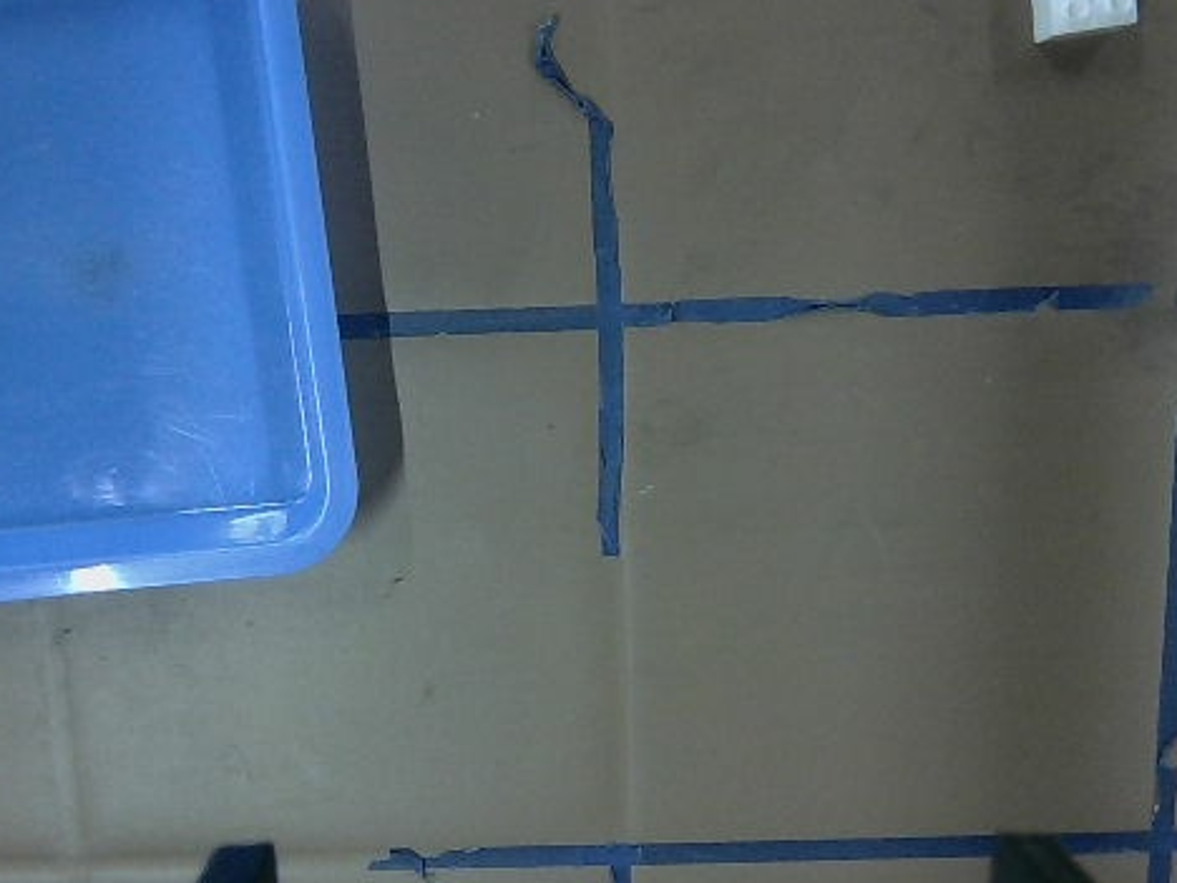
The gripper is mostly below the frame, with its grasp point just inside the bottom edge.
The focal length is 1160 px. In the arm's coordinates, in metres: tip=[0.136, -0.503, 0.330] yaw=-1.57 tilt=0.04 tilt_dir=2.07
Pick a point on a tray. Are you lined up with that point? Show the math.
Tray: pixel (36, 335)
Spot straight below the gripper: (599, 493)
Offset right in the image ≈ -0.234 m
Offset up in the image ≈ 0.069 m
Image right, in the arm's axes = (cos(yaw), sin(yaw)) = (cos(-1.57), sin(-1.57)) = (0.001, -1.000)
Image up, in the arm's axes = (-sin(yaw), cos(yaw)) = (1.000, 0.001)
Move = offset right × image right + offset up × image up = -0.234 × (0.001, -1.000) + 0.069 × (1.000, 0.001) = (0.069, 0.234) m
Target = tip + move = (0.136, -0.503) + (0.069, 0.234) = (0.205, -0.269) m
Length of the move = √(0.069² + 0.234²) = 0.244 m
Lined up (within 0.02 m)? 0.244 ≥ 0.02, so no
